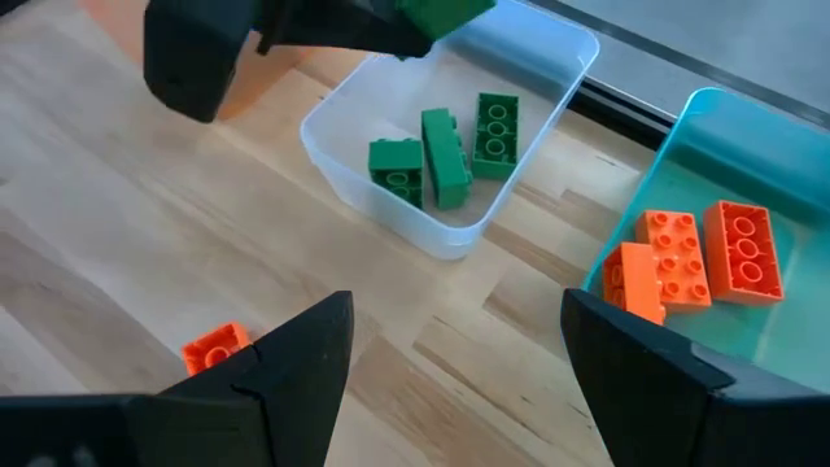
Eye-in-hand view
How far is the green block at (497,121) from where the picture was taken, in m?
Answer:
Somewhere near 0.31 meters.
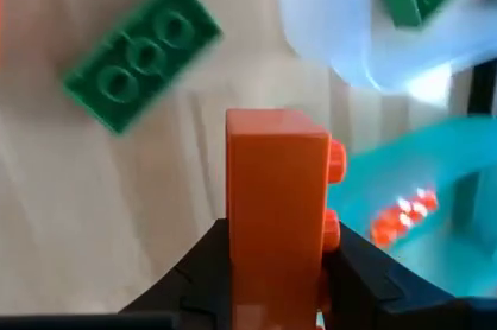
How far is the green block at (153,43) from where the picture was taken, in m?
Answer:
Somewhere near 0.16 meters.
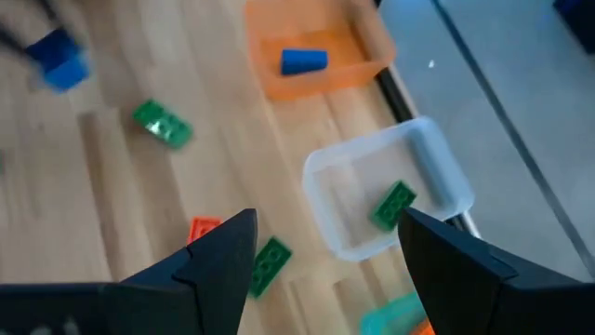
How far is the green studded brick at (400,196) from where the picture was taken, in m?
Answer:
Somewhere near 0.39 meters.
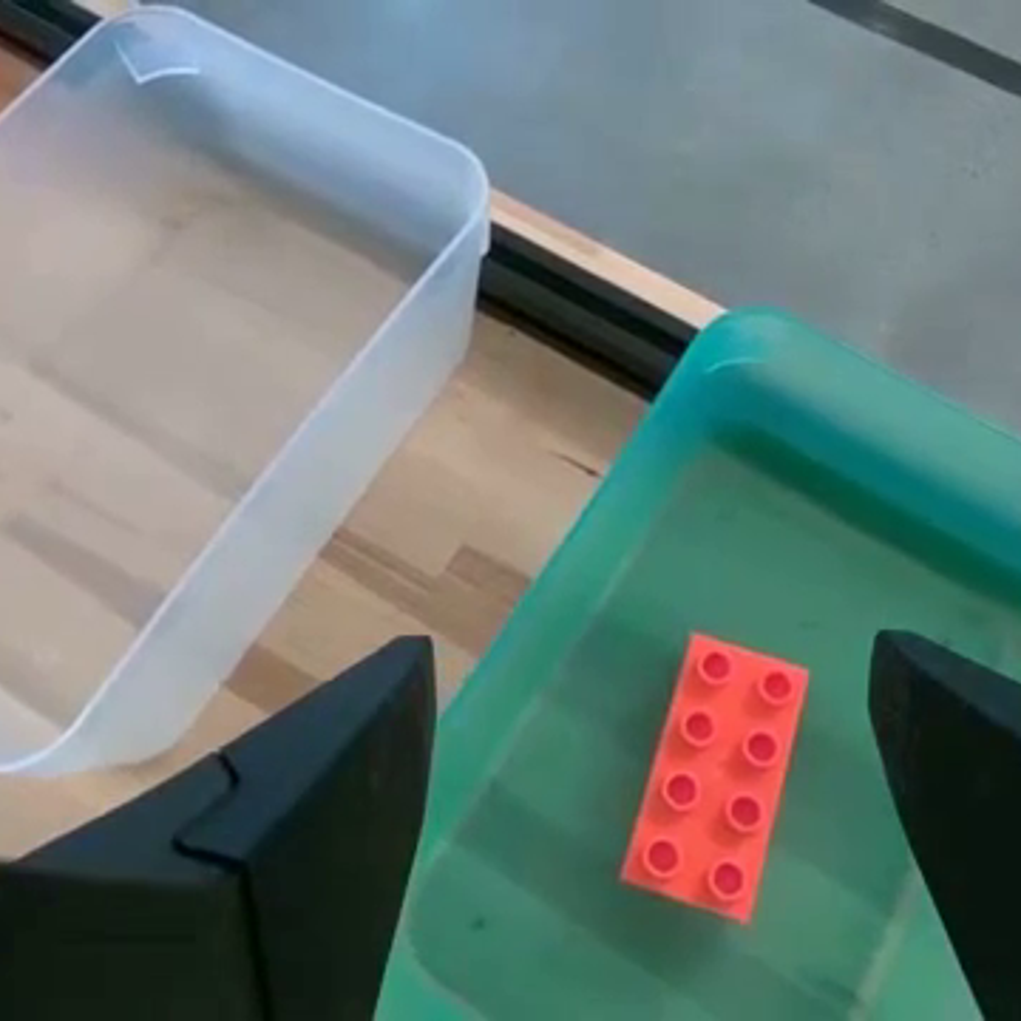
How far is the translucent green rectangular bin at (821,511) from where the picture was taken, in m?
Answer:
Somewhere near 0.28 meters.
